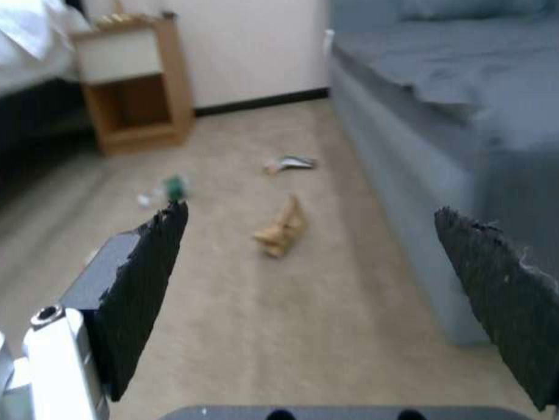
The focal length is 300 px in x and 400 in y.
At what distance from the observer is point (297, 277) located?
0.710 m

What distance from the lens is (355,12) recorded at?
1.503 metres

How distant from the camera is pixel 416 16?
1.393 meters

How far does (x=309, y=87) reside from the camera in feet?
5.992

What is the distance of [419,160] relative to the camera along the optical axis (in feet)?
1.813

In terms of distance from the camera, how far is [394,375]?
0.497 metres

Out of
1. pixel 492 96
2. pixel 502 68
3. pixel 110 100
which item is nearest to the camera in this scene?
pixel 492 96

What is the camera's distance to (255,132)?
5.055 feet

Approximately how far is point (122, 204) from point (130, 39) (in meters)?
0.609

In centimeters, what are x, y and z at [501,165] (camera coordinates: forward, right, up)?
(35.2, 26.9, 4.0)

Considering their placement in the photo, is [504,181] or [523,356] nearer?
[523,356]

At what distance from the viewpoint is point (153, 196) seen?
108.8 cm

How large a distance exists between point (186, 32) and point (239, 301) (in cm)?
146.6

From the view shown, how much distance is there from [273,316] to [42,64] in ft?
4.051

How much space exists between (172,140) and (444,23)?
1.296 m

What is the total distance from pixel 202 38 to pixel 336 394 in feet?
5.487

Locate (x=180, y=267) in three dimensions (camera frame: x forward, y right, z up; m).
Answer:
(0.799, -0.264, -0.116)

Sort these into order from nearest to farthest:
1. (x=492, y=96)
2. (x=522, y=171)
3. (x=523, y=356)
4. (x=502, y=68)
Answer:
(x=523, y=356) → (x=522, y=171) → (x=492, y=96) → (x=502, y=68)

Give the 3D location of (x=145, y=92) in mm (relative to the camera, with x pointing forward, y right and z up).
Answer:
(1722, -768, 508)

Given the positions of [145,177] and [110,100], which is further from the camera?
[110,100]

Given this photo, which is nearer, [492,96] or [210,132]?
[492,96]

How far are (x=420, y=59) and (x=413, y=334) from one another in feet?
1.490

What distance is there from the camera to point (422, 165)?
54.0 centimetres
